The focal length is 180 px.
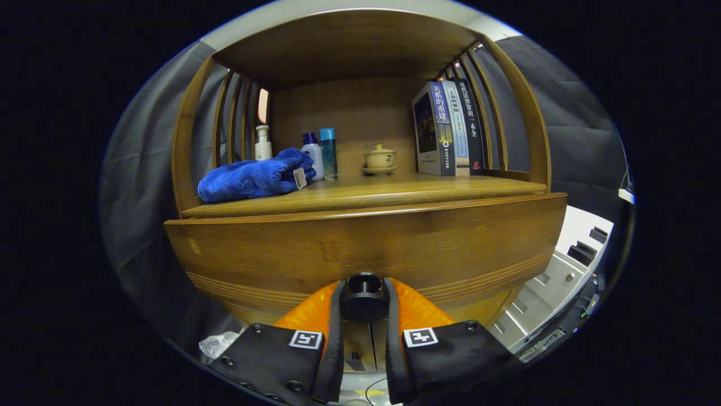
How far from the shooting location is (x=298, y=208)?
184 millimetres

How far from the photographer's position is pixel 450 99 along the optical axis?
0.292 m

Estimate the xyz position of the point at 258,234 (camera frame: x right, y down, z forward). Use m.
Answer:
(-0.108, 0.028, 0.163)

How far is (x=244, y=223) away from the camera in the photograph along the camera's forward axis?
160 mm

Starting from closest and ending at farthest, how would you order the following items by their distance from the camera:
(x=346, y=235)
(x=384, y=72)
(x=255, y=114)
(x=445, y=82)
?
(x=346, y=235), (x=445, y=82), (x=255, y=114), (x=384, y=72)

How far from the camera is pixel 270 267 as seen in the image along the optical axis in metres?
0.169

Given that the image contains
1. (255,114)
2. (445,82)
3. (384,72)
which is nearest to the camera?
(445,82)

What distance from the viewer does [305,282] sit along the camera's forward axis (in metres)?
0.170

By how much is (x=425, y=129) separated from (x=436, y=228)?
34.2 cm

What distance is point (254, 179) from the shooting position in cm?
21.3

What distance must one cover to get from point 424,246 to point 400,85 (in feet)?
1.886

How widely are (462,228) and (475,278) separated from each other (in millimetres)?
82

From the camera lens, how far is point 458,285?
17.7 cm

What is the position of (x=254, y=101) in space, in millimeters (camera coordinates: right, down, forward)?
(-297, -336, 341)

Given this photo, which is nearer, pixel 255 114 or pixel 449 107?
pixel 449 107

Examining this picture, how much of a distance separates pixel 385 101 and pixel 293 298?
0.592 meters

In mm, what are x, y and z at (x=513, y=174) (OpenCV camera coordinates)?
(261, -72, 240)

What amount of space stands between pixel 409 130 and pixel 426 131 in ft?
0.399

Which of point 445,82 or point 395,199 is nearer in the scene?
point 395,199

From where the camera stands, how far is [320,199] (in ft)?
0.609

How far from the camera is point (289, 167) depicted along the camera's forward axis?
0.252 m

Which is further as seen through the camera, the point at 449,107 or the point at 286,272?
the point at 449,107

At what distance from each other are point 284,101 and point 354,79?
237 mm
